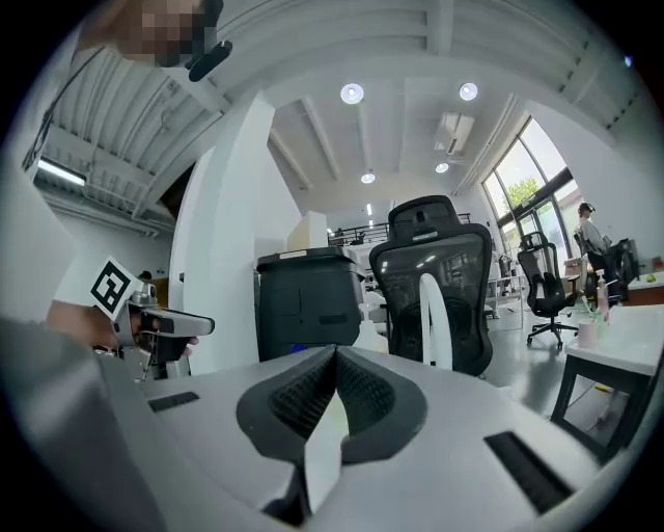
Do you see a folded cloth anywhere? No
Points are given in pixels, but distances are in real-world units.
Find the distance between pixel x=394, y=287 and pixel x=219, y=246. 773 mm
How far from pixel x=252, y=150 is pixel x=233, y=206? 433 mm
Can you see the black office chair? Yes
